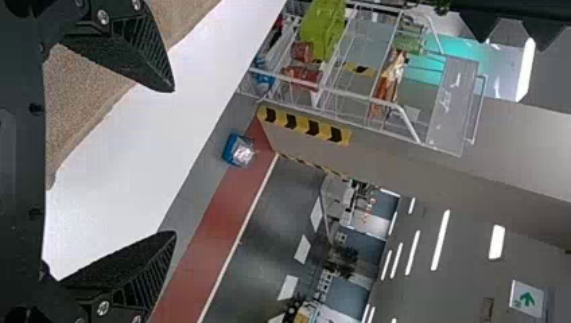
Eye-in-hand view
how far away is point x=478, y=236 from the camera in this shot
A. 25 ft
B. 14 ft
B
how far away is point x=362, y=39 from the camera in this shot
A. 8 ft
B. 5 ft
A
how far away is point x=364, y=181 from the camera in this shot
A. 9 ft
B. 4 ft
C. 2 ft
A
how far away is point x=65, y=179 from the camera in this shot
A. 4 ft
B. 2 ft
C. 1 ft
C
how far away is point x=419, y=255 from the camera in this shot
A. 23 ft
B. 33 ft
A
how far away is point x=302, y=242 from the camera in this shot
A. 43 ft
B. 22 ft
C. 86 ft
D. 172 ft
B
Quick check: how far is point x=65, y=179 from point x=362, y=39?
A. 4 ft
B. 8 ft
B
